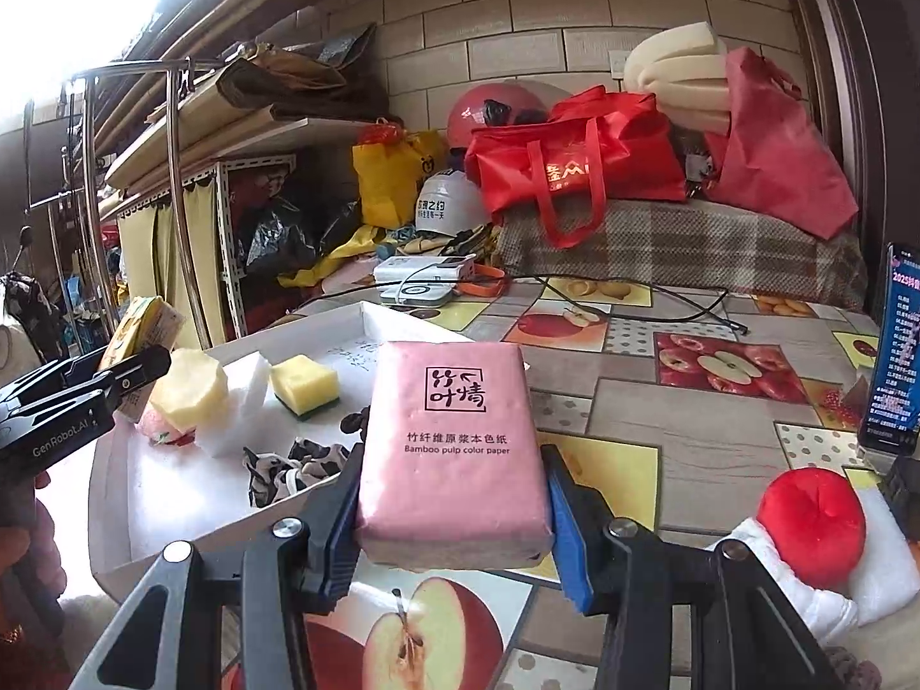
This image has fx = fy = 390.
**Estimate, in the real 3D scene, the distance from the yellow sponge @ (302, 383) to the patterned cloth @ (695, 242).
A: 119cm B: 63cm**
B: 63cm

**What width must the gripper clear to close on the pink tissue pack?
A: 2cm B: 3cm C: 1cm D: 5cm**
D: 5cm

**Which is further off, the yellow sponge @ (302, 383) or the patterned cloth @ (695, 242)?
A: the yellow sponge B: the patterned cloth**
B: the patterned cloth

